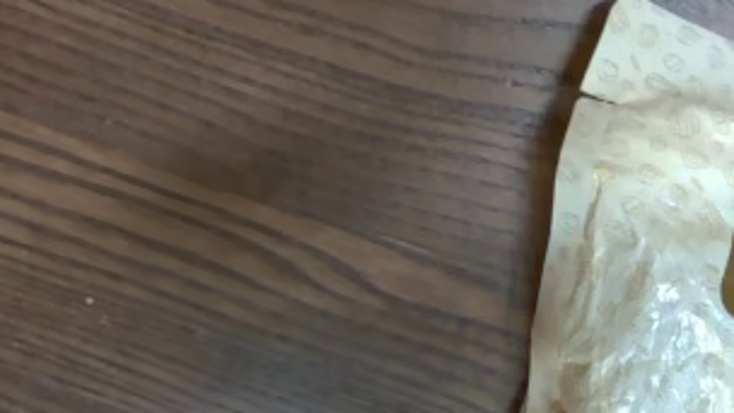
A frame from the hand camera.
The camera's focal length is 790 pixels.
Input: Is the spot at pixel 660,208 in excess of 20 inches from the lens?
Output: Nope
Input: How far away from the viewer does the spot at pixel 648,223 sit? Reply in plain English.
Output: I'd say 6.8 inches.
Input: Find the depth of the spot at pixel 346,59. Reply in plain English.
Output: The depth is 8.2 inches.
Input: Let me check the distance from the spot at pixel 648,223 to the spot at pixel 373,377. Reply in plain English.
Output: It comes to 3.5 inches.
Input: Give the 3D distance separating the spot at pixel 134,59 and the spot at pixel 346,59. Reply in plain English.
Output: Straight line: 2.2 inches.
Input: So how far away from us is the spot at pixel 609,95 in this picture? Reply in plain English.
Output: It's 7.1 inches away.
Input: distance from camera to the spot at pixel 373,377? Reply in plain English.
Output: The camera is 8.6 inches from the spot at pixel 373,377.
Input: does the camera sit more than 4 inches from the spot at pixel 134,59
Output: Yep
